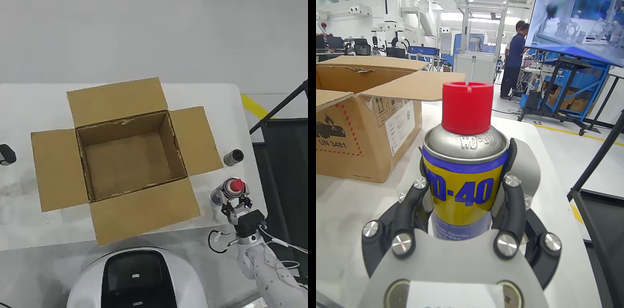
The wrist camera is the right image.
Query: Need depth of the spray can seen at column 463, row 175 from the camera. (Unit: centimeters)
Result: Approximately 8.5 cm.
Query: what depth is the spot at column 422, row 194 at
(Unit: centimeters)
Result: 8.5 cm or so.
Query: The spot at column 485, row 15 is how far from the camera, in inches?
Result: The camera is 118.0 in from the spot at column 485, row 15.
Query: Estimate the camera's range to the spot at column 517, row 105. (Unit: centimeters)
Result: The camera is 317.0 cm from the spot at column 517, row 105.
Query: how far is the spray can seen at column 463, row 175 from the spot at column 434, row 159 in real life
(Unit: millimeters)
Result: Roughly 21 mm.
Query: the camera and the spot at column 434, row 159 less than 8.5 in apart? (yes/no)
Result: yes
